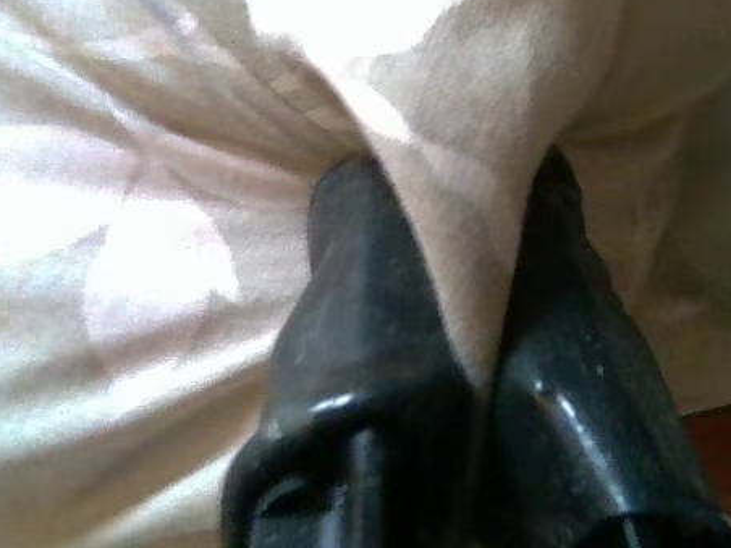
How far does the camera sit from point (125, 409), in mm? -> About 93 millimeters
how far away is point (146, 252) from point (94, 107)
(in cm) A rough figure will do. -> About 2 centimeters
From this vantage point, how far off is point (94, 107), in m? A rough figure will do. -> About 0.09 meters
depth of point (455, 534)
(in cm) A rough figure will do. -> About 6 centimeters
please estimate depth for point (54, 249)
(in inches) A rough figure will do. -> About 4 inches
